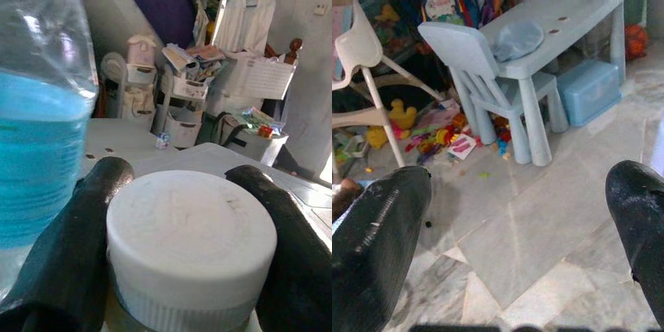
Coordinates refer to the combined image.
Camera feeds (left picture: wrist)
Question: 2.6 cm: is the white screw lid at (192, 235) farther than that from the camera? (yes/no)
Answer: Yes.

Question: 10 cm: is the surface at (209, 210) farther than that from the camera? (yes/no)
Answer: No.

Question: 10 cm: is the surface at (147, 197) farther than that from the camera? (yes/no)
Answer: No.

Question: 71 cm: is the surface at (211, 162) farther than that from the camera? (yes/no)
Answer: No.

